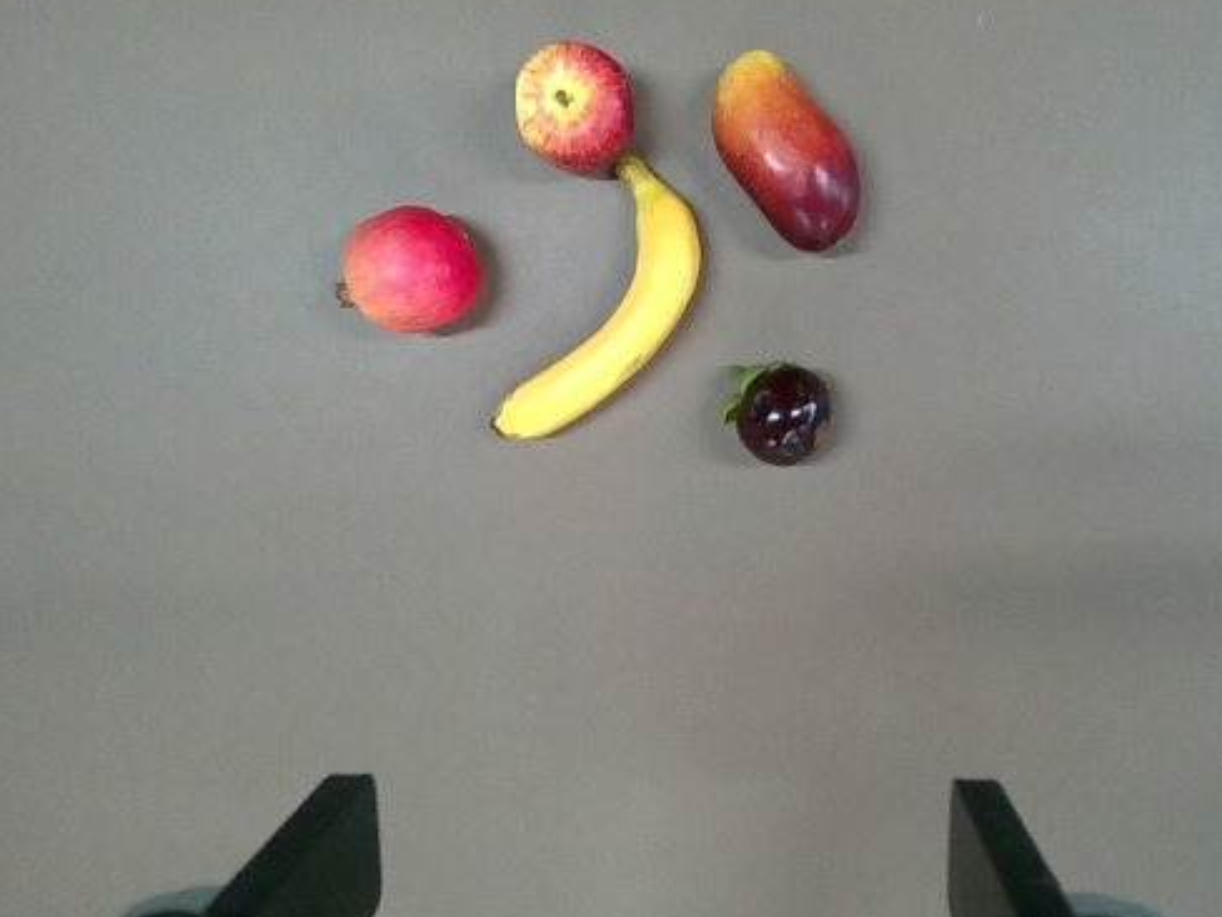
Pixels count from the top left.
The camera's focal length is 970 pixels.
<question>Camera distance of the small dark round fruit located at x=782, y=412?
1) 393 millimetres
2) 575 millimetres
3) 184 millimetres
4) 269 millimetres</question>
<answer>2</answer>
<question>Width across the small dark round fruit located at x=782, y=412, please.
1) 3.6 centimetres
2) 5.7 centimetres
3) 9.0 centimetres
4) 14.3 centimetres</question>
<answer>2</answer>
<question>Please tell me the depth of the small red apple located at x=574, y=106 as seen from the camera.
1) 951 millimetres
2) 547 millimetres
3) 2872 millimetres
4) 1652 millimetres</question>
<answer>2</answer>
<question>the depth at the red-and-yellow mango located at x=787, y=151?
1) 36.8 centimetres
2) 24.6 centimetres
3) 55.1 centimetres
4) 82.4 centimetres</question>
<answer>3</answer>
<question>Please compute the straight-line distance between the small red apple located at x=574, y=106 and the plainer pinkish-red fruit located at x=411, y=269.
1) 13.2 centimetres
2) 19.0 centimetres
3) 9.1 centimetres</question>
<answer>1</answer>
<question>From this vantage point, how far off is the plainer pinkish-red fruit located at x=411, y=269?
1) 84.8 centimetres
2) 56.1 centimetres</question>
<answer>2</answer>
